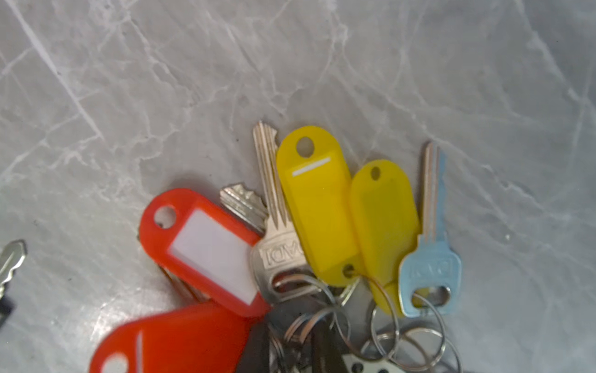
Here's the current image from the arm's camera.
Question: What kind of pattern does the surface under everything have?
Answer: Grey marble with white veins

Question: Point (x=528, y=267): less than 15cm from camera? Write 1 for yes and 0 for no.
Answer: 1

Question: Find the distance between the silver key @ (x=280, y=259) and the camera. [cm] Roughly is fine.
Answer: approximately 10cm

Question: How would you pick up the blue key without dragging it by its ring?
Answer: Grip it gently by its blade

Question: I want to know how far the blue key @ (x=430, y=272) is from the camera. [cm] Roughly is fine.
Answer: approximately 11cm

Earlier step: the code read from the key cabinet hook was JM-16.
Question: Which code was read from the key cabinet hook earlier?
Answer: The code read from the key cabinet hook was JM-16.

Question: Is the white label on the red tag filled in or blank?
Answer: It looks blank

